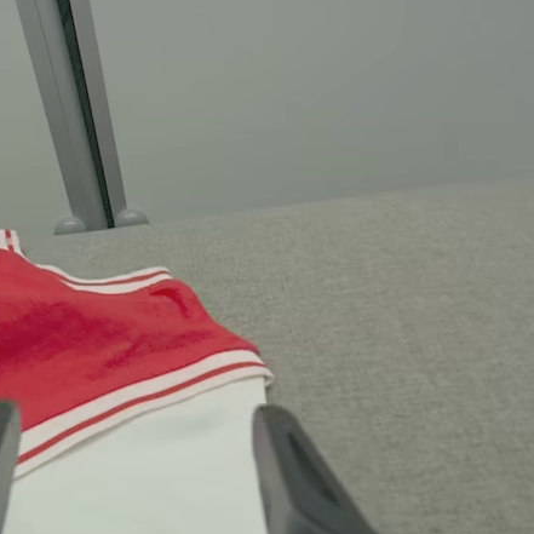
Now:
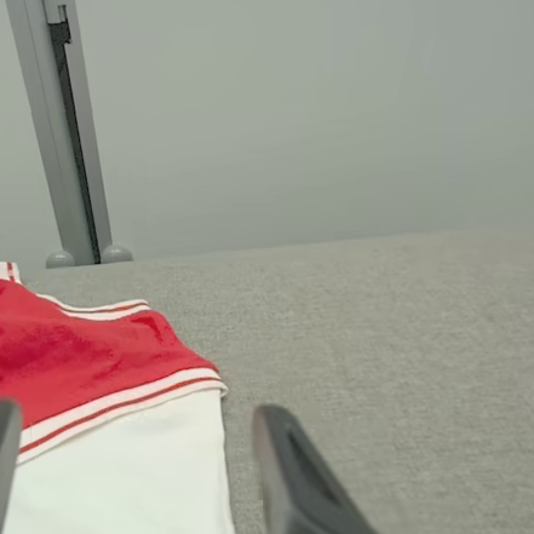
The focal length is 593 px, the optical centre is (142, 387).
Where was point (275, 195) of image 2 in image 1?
[306, 146]
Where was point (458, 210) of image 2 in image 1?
[513, 156]
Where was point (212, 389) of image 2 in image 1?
[254, 377]
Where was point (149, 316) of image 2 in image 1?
[171, 287]
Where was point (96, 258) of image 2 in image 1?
[109, 223]
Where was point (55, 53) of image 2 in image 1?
out of view
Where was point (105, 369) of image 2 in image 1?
[120, 355]
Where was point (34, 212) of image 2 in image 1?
[39, 175]
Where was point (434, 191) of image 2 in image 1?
[486, 136]
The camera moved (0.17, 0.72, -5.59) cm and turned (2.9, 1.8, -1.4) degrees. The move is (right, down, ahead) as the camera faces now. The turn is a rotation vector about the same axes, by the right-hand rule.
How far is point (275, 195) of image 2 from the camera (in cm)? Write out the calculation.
Same point in image 1: (306, 146)
Lens distortion: small
Corrected for the turn = (306, 146) rotated by (-2.9, -1.8, 1.4) degrees = (289, 186)
Parallax in x = 289 - 275 = 14 px
Pixels from centre = 289 - 142 = 147 px
Depth = (focal length * move right - pixels from centre * move ahead) / parallax = (593 * 0.17 - 147 * (-5.59)) / 14 = (100.81 - (-821.73)) / 14 = 922.54 / 14 = 65.9 cm
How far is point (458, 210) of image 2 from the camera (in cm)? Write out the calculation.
Same point in image 1: (513, 156)
Lens distortion: too large to triangulate
Depth: about 65.5 cm
